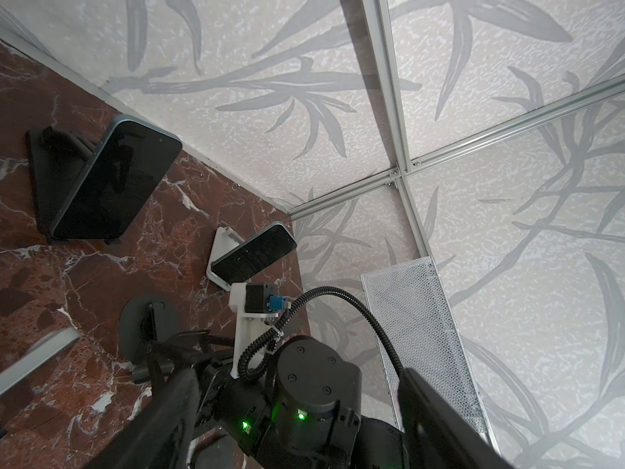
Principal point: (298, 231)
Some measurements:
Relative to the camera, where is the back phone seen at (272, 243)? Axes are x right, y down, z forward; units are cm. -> (-4.4, 1.5, 45.3)
